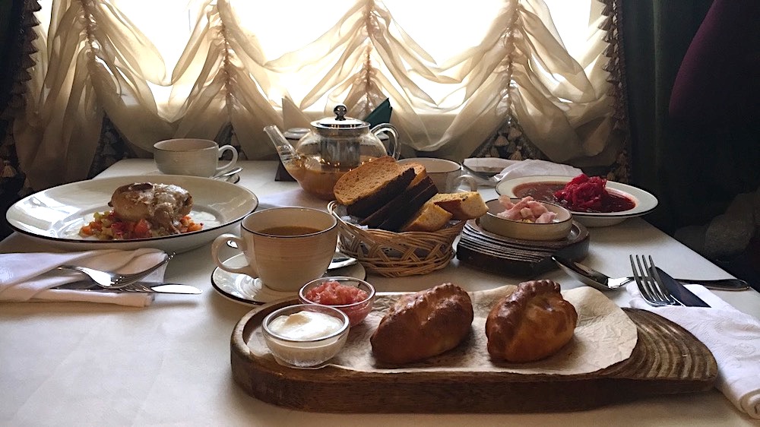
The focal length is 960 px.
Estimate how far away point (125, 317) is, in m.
0.925
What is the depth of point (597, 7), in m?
1.516
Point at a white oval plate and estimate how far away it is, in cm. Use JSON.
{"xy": [592, 216], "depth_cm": 117.8}
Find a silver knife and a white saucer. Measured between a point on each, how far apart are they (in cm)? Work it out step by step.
Silver knife: at (133, 288), depth ≈ 96.2 cm
White saucer: at (254, 286), depth ≈ 96.8 cm
Difference in the image plane ≈ 12.0 cm
Depth difference = 96.8 - 96.2 = 0.6 cm
Straight-line distance = sqrt(difference in the image plane^2 + depth difference^2) = sqrt(12.0^2 + 0.6^2) = 12.0 cm
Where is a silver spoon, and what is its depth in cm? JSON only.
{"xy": [619, 283], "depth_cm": 99.5}
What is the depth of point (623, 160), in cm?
159.2
